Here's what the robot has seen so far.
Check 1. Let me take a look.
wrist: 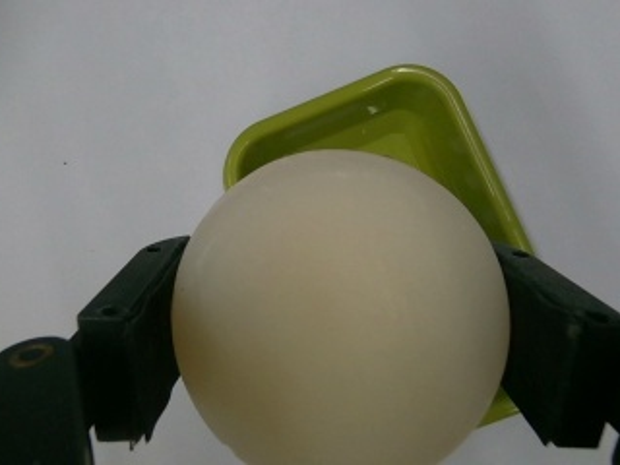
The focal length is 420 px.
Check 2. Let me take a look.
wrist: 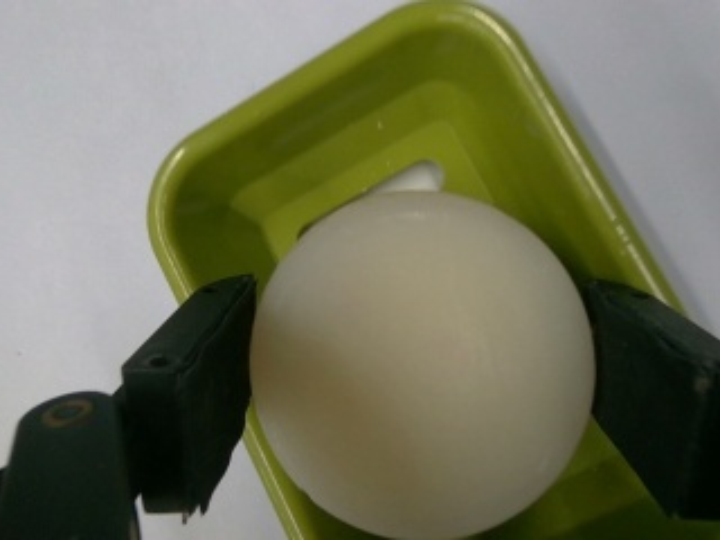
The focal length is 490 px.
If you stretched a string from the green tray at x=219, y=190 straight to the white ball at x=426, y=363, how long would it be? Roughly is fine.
About 7 centimetres.
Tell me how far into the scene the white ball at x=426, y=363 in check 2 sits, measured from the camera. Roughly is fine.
About 7 centimetres.
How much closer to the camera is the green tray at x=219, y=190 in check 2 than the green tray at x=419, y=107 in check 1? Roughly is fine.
5 centimetres.
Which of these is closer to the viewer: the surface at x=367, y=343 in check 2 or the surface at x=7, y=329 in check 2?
The surface at x=367, y=343 in check 2.
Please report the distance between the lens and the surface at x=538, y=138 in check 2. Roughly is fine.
About 10 centimetres.
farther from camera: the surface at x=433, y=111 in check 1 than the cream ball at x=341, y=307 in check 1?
Yes.
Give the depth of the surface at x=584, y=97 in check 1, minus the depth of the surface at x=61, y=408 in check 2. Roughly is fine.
12 centimetres.
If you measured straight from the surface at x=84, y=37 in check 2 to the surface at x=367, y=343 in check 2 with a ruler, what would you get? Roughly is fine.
About 15 centimetres.
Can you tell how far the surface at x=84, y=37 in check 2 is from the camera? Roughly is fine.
About 16 centimetres.
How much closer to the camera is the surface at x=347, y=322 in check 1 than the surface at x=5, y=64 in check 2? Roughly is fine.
9 centimetres.
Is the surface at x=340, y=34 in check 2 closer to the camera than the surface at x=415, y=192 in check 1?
No.
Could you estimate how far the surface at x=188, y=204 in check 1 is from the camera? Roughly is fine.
About 19 centimetres.
